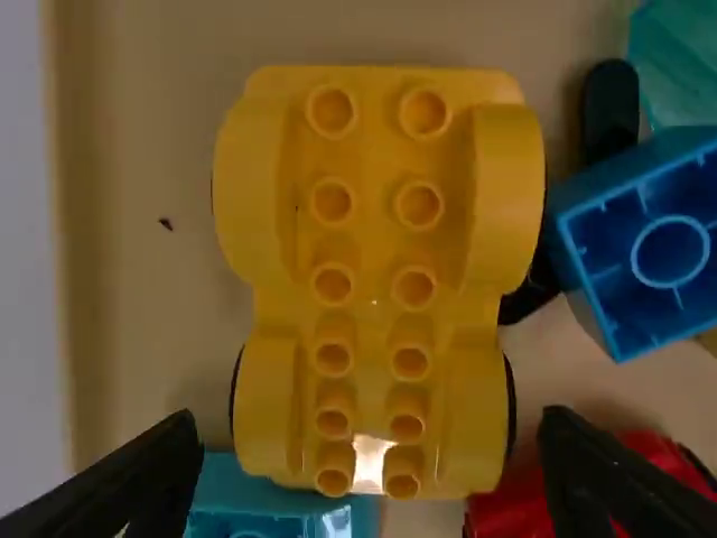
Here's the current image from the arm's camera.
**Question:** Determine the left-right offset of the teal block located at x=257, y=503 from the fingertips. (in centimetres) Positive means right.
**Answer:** -2.8

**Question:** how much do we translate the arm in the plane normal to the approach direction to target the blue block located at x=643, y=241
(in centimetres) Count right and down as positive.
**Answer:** [5.3, -4.1]

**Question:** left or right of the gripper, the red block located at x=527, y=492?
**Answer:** right

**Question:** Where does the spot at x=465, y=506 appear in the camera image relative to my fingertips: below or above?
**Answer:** below

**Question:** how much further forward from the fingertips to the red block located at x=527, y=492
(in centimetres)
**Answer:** 0.6

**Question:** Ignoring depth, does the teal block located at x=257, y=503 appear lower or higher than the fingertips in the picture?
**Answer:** lower

